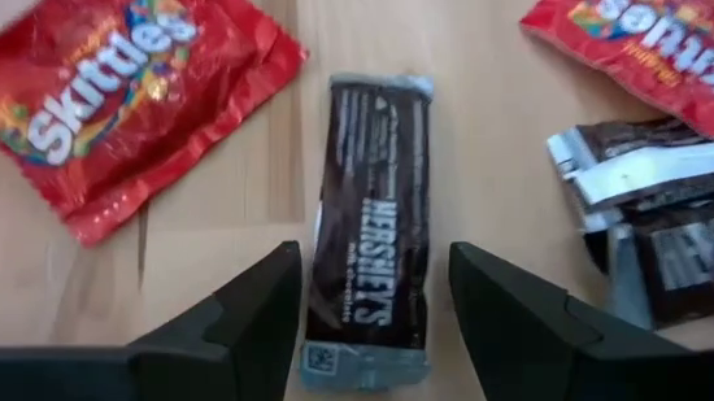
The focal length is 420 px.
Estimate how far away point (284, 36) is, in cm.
13.1
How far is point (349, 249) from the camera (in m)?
0.103
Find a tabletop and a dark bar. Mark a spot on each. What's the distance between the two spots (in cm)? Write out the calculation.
Tabletop: pixel (465, 26), depth ≈ 14.0 cm
Dark bar: pixel (373, 247), depth ≈ 10.4 cm
Difference across the image ≈ 7.6 cm
Depth difference = 14.0 - 10.4 = 3.6 cm
Straight-line distance = √(difference across the image² + depth difference²) = √(7.6² + 3.6²) = 8.4 cm
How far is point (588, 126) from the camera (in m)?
0.123
